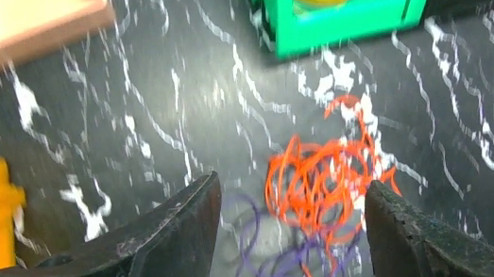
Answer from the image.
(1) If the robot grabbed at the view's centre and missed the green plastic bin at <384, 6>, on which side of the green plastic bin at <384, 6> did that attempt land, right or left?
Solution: Left
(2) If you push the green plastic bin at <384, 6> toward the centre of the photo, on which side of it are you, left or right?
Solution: Right
